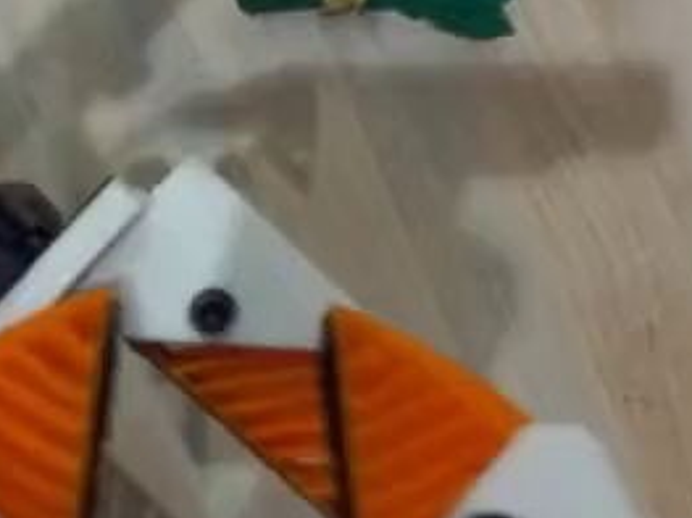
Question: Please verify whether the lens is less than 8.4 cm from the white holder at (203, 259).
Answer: Nope

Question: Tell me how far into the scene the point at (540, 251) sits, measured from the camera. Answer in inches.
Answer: It's 14.8 in away.

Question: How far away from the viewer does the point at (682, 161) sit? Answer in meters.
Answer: Somewhere near 0.372 m.

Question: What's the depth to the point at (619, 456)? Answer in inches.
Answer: Estimated at 15.4 in.

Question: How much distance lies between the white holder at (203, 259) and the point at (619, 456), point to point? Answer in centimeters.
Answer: Roughly 24.5 cm.

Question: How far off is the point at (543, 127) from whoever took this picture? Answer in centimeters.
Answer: I'd estimate 37.0 cm.

